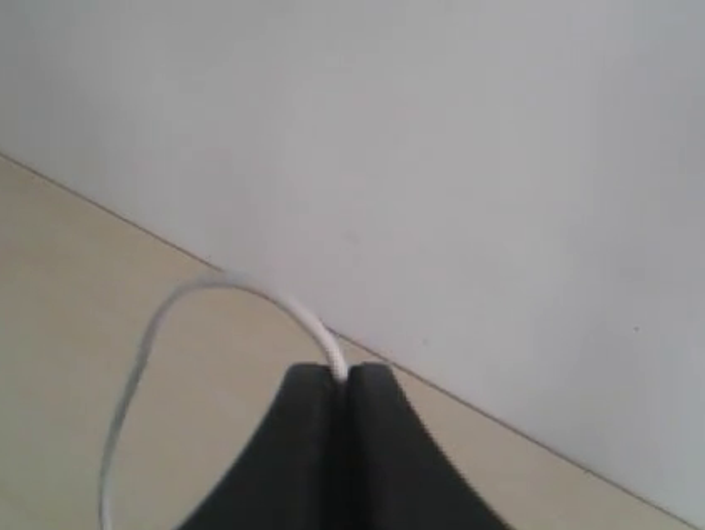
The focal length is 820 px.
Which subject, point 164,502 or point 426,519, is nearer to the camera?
point 426,519

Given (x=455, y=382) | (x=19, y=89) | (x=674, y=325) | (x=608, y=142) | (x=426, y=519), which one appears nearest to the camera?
(x=426, y=519)

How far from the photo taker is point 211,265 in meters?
0.861

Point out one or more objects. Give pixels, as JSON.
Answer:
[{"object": "white earphone cable", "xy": [107, 480]}]

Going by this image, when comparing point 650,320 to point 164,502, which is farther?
point 164,502

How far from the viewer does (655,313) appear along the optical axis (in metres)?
0.566

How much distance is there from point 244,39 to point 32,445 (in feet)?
1.241

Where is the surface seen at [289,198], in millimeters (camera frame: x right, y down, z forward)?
(-55, -59, 723)

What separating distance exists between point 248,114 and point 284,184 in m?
0.070

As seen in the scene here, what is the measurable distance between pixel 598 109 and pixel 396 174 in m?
0.176

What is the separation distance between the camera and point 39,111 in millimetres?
893

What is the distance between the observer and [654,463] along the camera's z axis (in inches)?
25.52

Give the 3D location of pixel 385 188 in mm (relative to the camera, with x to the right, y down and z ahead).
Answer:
(26, -61, 647)

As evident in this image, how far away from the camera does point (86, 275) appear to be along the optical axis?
846 mm

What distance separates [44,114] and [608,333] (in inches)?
24.87

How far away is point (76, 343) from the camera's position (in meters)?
0.779

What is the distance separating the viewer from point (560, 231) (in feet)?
1.875

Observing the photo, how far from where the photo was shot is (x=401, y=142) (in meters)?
0.609
